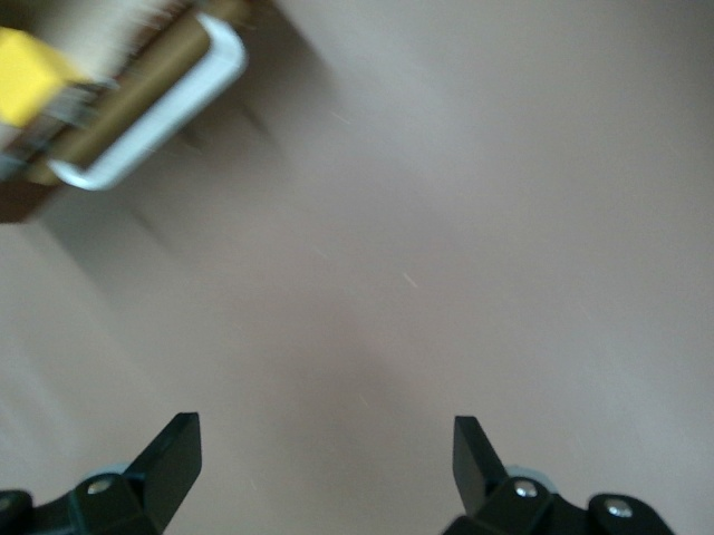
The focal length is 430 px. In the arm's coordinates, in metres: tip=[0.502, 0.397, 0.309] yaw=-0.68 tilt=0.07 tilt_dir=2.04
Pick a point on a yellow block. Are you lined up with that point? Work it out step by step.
Yellow block: at (36, 71)
Where the gripper would land: (366, 298)
Offset right in the image ~ -0.219 m
Offset up in the image ~ 0.188 m
Image right, in the arm's axes = (cos(yaw), sin(yaw)) = (cos(-0.68), sin(-0.68)) = (0.778, -0.629)
Image up, in the arm's axes = (-sin(yaw), cos(yaw)) = (0.629, 0.778)
Move = offset right * image right + offset up * image up = -0.219 * (0.778, -0.629) + 0.188 * (0.629, 0.778) = (-0.052, 0.284) m
Target = tip + move = (0.502, 0.397) + (-0.052, 0.284) = (0.450, 0.681) m
Length of the move = sqrt((-0.052)**2 + 0.284**2) = 0.289 m
Lined up (within 0.02 m)? 0.289 >= 0.02, so no
